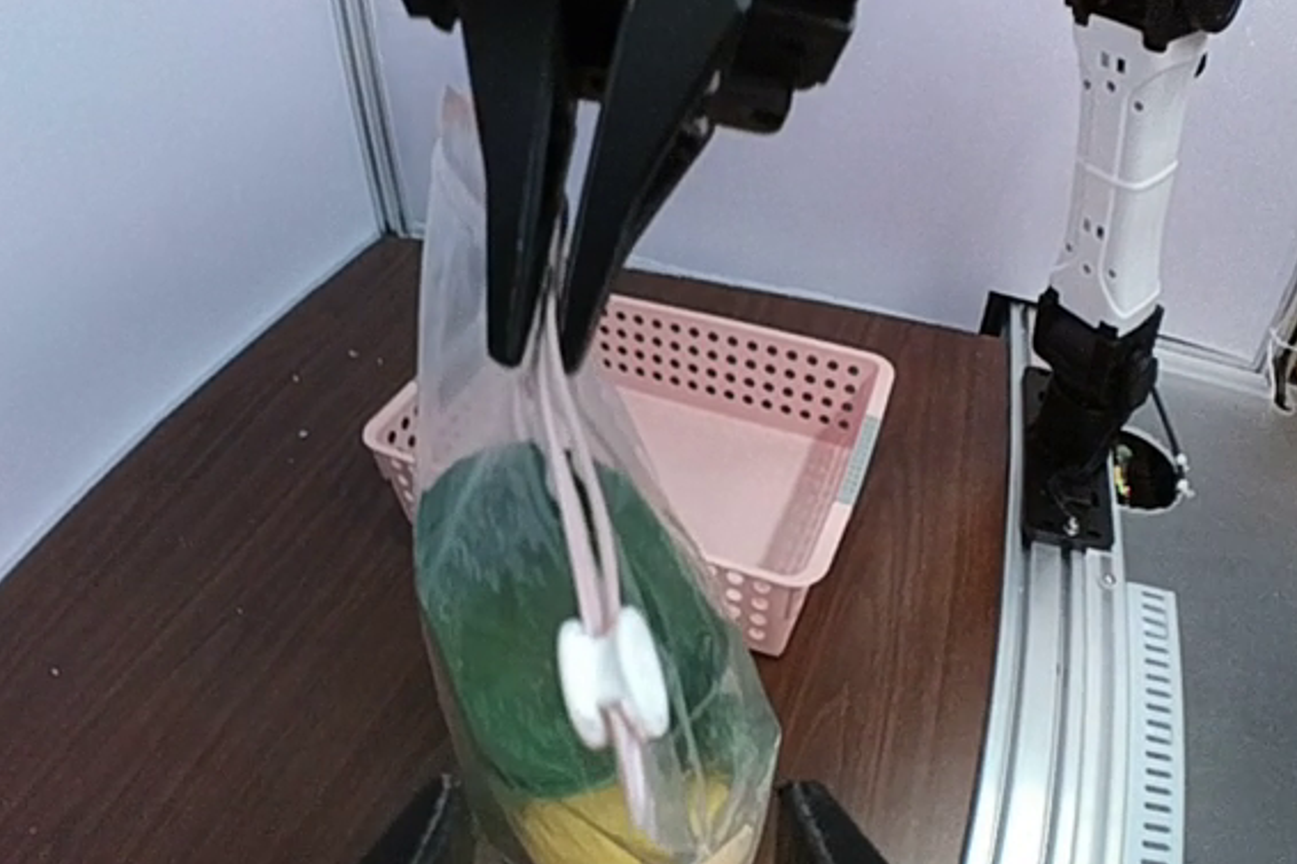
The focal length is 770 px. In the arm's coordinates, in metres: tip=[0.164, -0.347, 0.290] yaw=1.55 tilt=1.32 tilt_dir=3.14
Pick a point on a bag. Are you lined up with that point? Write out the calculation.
Bag: pixel (612, 727)
Where the gripper would land if lowered straight down: below the image
Offset right in the image ~ -0.003 m
Offset up in the image ~ 0.025 m
Image right, in the arm's axes = (cos(yaw), sin(yaw)) = (cos(1.55), sin(1.55)) = (0.021, 1.000)
Image up, in the arm's axes = (-sin(yaw), cos(yaw)) = (-1.000, 0.021)
Move = offset right * image right + offset up * image up = -0.003 * (0.021, 1.000) + 0.025 * (-1.000, 0.021) = (-0.025, -0.002) m
Target = tip + move = (0.164, -0.347) + (-0.025, -0.002) = (0.139, -0.349) m
Length of the move = sqrt((-0.025)**2 + (-0.002)**2) = 0.025 m
Lined up (within 0.02 m)? 0.025 >= 0.02, so no
